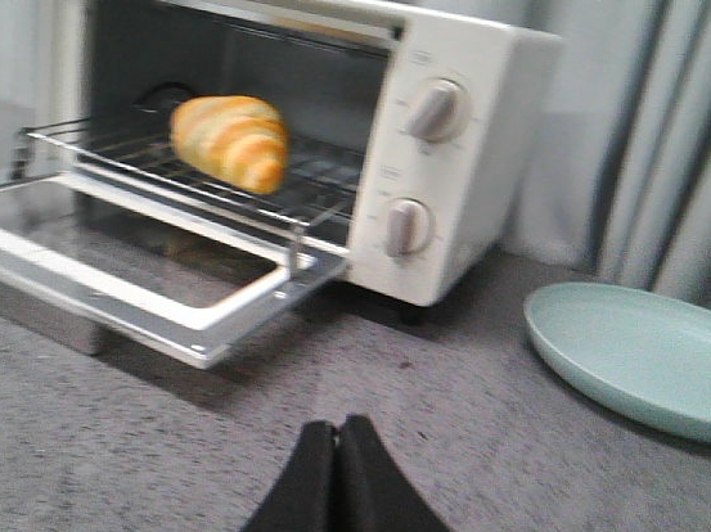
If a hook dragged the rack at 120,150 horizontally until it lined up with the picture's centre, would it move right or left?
right
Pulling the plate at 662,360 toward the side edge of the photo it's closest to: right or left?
right
